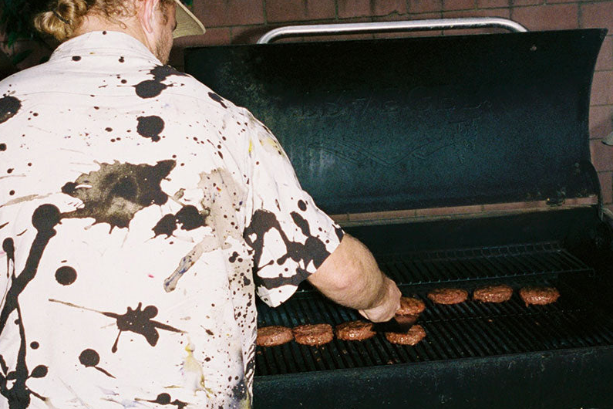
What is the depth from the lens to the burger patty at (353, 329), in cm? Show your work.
Opposite edges: (335, 333), (373, 328)
Real size across the view ~ 12.4 cm
Apparent size = sqrt((373 - 335)**2 + (333 - 328)**2) = 38 px
Focal length ~ 820 px
Depth = focal length * real size / apparent size = 820 * 12.4 / 38 = 267.6 cm
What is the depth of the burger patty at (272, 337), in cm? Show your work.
Opposite edges: (256, 336), (293, 336)
Real size across the view ~ 11.9 cm
Apparent size = 293 - 256 = 37 px
Depth = focal length * real size / apparent size = 820 * 11.9 / 37 = 263.7 cm
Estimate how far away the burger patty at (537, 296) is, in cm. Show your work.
Opposite edges: (519, 296), (560, 293)
Real size across the view ~ 14.1 cm
Apparent size = sqrt((560 - 519)**2 + (296 - 293)**2) = 41 px
Depth = focal length * real size / apparent size = 820 * 14.1 / 41 = 282.0 cm
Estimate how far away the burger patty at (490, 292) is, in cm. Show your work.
Opposite edges: (473, 295), (512, 293)
Real size across the view ~ 14.2 cm
Apparent size = sqrt((512 - 473)**2 + (295 - 293)**2) = 39 px
Depth = focal length * real size / apparent size = 820 * 14.2 / 39 = 298.6 cm
